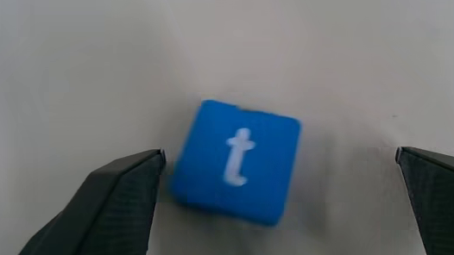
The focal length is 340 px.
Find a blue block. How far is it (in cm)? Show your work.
Location: (234, 165)
Edges: (183, 150), (291, 174)
Size in the image = √((291 - 183)² + (174 - 150)²) = 111 px
Real size ≈ 3.1 cm
Depth = focal length · real size / size in the image = 340 · 3.1 / 111 = 9.5 cm
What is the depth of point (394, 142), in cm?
10.9
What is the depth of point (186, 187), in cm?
9.0
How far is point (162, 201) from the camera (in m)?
0.100
